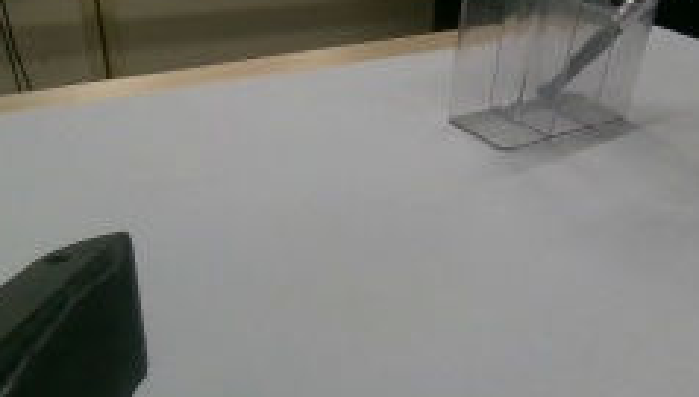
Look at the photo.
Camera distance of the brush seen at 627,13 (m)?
Roughly 0.391 metres.
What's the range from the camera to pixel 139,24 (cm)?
Roughly 152.6 centimetres.
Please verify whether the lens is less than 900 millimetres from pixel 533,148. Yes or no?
Yes.
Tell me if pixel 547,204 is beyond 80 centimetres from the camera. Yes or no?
No.
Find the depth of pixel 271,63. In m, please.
Roughly 0.587 metres.
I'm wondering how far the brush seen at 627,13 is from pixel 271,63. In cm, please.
Roughly 31.3 centimetres.
